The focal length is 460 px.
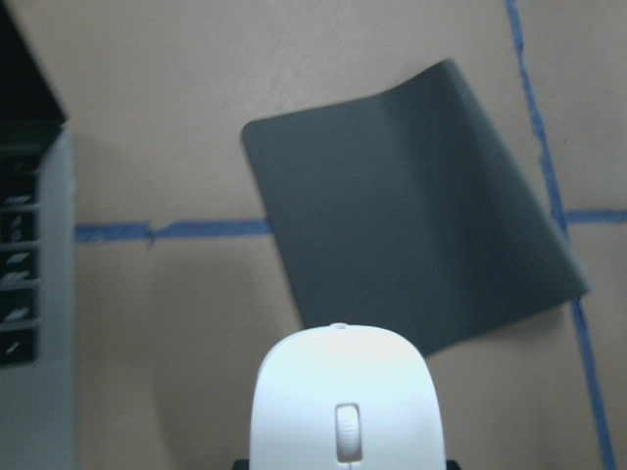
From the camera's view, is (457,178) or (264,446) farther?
(457,178)

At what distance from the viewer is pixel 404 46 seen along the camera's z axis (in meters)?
0.322

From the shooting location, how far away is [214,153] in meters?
0.266

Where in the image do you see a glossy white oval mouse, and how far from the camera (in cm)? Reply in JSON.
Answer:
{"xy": [341, 391], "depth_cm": 13.6}

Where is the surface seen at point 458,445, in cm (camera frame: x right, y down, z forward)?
(8.1, 11.6, 25.5)

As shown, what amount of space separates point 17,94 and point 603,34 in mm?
430

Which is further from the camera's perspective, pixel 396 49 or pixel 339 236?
pixel 396 49

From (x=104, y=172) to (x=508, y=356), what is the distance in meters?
0.258

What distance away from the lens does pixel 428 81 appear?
0.299 m

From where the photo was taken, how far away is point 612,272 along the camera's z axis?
31.6 centimetres

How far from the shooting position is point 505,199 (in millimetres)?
281

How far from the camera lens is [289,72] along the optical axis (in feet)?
0.961

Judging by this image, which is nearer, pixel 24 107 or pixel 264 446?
pixel 264 446

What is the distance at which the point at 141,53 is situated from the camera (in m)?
0.271

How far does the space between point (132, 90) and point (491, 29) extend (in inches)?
10.45

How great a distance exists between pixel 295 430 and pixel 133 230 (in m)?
0.155

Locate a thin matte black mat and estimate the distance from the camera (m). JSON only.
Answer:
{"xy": [410, 225], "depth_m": 0.277}

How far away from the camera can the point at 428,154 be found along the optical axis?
0.289m

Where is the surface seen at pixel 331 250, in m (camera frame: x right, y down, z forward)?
(0.010, 0.007, 0.264)
